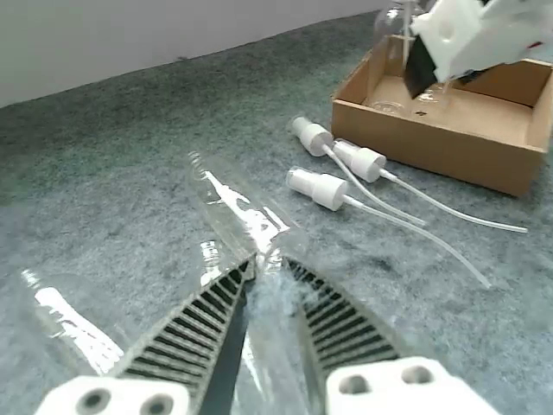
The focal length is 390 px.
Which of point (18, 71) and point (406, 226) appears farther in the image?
point (18, 71)

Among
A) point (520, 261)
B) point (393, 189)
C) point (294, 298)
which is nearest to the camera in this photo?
point (294, 298)

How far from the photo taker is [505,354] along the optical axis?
0.20 m

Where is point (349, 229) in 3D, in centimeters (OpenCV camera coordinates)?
(5.0, 1.5, 26.8)

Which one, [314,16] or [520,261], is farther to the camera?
[314,16]

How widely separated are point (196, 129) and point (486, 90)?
288mm

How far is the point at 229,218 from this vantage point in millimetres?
277

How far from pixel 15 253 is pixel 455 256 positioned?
28.5 cm

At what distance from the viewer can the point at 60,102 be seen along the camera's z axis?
0.39 meters

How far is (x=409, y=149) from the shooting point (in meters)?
0.30

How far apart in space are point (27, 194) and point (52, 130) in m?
0.09

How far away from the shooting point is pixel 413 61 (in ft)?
0.78

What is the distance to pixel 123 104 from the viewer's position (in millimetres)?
391

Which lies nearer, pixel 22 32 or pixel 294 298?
pixel 294 298

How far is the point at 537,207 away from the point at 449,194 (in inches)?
2.38

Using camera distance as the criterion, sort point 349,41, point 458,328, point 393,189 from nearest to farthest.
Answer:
point 458,328, point 393,189, point 349,41

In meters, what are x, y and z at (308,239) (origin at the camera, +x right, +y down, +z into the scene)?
(0.021, 0.022, 0.262)

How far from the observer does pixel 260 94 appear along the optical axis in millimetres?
404

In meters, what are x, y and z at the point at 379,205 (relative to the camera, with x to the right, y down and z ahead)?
(0.075, -0.001, 0.285)

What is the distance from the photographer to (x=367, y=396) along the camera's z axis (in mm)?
73

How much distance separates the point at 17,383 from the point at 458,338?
23.0 centimetres

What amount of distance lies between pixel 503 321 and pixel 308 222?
12.9 cm

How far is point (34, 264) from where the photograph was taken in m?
0.25
